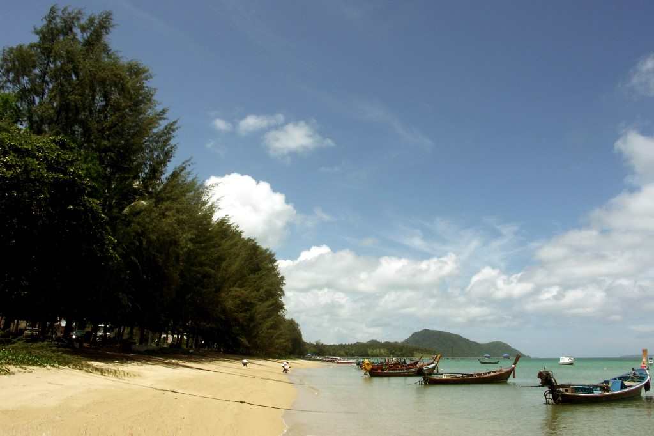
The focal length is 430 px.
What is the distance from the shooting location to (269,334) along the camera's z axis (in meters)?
60.2

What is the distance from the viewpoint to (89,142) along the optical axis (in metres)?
23.0

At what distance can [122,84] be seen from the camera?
78.7 ft

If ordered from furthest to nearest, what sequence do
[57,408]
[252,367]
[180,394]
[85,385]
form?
[252,367] → [180,394] → [85,385] → [57,408]

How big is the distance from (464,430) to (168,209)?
1911 centimetres

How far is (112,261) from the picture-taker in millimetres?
20172

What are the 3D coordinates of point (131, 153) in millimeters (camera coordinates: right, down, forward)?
(-11172, -3700, 24656)

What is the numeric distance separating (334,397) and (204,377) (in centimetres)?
871

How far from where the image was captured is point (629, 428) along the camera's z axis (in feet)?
63.3

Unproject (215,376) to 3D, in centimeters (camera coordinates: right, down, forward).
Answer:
(-606, 863, 2348)

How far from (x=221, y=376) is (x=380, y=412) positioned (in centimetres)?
953

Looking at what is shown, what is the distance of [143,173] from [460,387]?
33.0m

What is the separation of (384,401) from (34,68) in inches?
1078

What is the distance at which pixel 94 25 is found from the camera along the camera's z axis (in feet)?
83.5

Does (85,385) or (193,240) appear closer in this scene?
(85,385)

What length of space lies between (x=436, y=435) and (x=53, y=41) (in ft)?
90.2

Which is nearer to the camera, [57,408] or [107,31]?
[57,408]

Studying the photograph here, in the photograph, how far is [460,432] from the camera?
53.8 ft

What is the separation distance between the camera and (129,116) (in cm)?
2428

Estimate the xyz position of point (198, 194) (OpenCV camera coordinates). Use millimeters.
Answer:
(-9635, -1793, 32344)

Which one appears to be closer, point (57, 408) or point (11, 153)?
point (57, 408)

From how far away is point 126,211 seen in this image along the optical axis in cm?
2316

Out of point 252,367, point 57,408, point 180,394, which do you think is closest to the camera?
point 57,408
